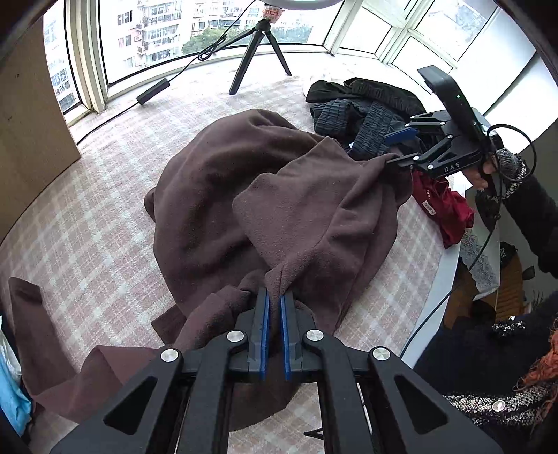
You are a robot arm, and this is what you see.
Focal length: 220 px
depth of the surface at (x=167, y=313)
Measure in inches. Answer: Roughly 7.4 inches.
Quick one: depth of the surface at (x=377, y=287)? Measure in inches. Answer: Somewhere near 10.8 inches.
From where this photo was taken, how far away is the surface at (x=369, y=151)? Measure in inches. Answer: Its depth is about 12.6 inches.
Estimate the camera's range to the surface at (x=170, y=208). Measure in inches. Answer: Maybe 6.8 inches.
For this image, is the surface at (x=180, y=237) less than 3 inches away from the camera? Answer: Nope.
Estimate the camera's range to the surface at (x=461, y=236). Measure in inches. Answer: Roughly 12.8 inches.
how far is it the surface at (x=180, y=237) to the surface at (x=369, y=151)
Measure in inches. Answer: roughly 12.5 inches
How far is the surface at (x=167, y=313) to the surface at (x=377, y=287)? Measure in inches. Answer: Best guess: 10.5 inches.
